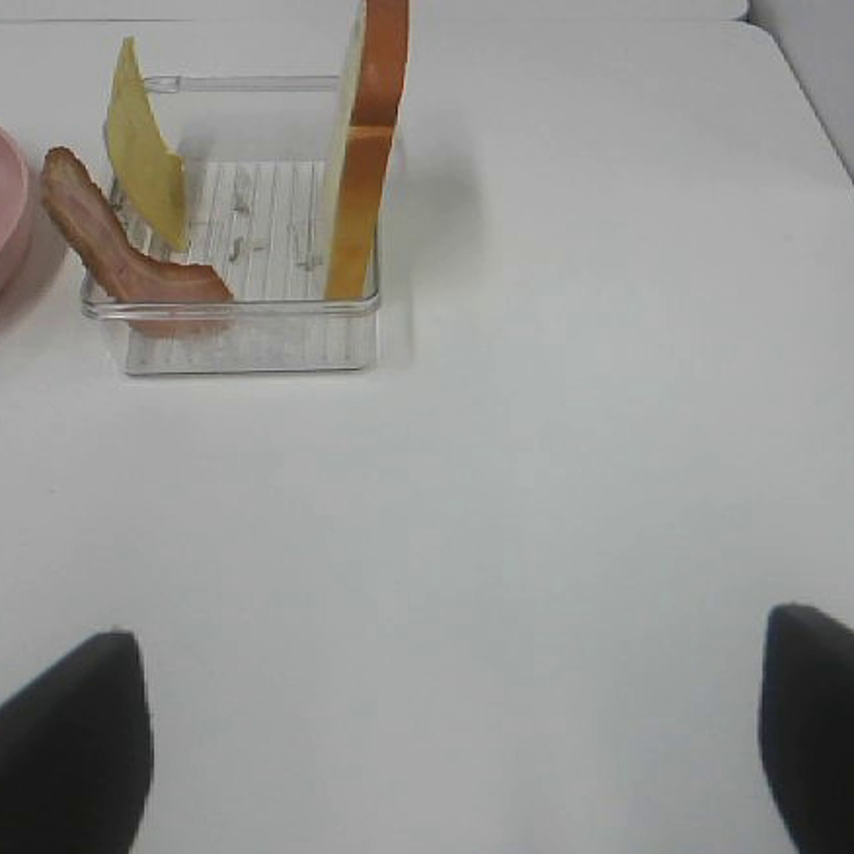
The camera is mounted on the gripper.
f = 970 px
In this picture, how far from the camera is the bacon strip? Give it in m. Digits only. 0.447
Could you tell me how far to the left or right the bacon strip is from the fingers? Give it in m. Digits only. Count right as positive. -0.132
